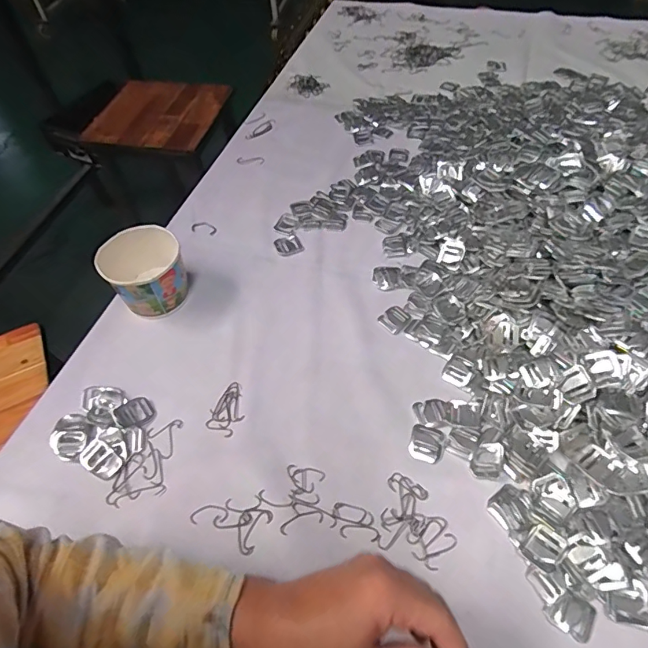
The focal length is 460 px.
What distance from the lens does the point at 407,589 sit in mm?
266

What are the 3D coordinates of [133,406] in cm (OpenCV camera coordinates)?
(-20.1, 8.7, 48.6)

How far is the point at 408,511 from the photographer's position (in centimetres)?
41.9

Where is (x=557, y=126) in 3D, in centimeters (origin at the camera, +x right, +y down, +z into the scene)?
(33.0, -27.9, 64.8)

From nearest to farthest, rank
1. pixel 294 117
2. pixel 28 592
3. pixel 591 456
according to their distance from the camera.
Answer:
pixel 28 592, pixel 591 456, pixel 294 117

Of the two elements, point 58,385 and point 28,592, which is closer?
point 28,592

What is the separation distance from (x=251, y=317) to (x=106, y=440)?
0.203m

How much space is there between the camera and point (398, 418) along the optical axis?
1.539ft

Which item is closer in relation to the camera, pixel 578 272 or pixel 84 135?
pixel 578 272

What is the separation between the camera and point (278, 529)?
0.411 meters

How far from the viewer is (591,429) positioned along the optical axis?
42.8cm

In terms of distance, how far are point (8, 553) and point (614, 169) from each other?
724 millimetres

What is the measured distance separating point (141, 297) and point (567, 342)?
0.466 m

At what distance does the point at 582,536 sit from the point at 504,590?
0.081 m

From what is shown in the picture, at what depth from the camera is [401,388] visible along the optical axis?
488 mm

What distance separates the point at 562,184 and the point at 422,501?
435 millimetres

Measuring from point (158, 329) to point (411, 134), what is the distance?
50.8cm

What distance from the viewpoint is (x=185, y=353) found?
53.1 centimetres

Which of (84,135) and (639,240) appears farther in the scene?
(84,135)

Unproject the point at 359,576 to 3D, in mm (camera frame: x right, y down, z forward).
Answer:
(21, 150, 272)

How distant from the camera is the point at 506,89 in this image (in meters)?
0.808

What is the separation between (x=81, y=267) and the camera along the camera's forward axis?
1441 millimetres

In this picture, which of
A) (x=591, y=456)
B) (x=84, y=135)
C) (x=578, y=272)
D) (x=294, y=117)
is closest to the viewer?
(x=591, y=456)
